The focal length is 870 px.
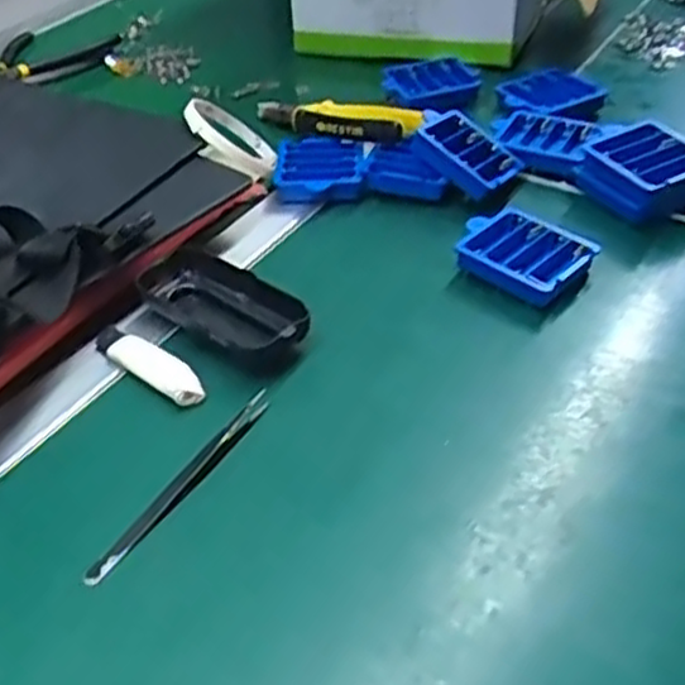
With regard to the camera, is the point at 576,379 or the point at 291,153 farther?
the point at 291,153

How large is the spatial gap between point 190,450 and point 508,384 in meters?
0.178

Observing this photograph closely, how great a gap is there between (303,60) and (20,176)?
34.4cm

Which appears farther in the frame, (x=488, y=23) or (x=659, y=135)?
(x=488, y=23)

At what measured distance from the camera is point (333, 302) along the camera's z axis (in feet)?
1.783

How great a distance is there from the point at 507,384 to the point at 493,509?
88 mm

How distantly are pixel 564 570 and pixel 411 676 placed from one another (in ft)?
0.276

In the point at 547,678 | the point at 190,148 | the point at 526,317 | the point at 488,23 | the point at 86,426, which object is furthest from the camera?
the point at 488,23

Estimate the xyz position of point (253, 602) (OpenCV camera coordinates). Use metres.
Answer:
(-0.040, 0.116, 0.383)

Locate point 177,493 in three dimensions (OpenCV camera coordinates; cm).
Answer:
(-8.3, 7.6, 43.2)

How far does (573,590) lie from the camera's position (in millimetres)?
378

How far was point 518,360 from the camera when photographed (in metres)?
0.498

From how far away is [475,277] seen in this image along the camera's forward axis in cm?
54.6

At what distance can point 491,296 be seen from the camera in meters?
0.545

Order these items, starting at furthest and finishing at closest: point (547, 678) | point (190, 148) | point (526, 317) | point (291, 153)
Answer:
point (291, 153) → point (190, 148) → point (526, 317) → point (547, 678)

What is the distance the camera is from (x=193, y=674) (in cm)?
35.8

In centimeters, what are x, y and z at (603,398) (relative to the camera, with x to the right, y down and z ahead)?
(13.9, 3.0, 46.8)

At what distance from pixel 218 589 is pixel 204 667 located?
1.55 inches

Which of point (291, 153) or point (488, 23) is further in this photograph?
point (488, 23)

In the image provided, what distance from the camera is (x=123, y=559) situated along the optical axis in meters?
0.401

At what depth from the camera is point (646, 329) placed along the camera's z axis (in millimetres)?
502

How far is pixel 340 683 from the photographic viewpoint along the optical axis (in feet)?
1.159

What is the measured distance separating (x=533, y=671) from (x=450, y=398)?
0.155 metres
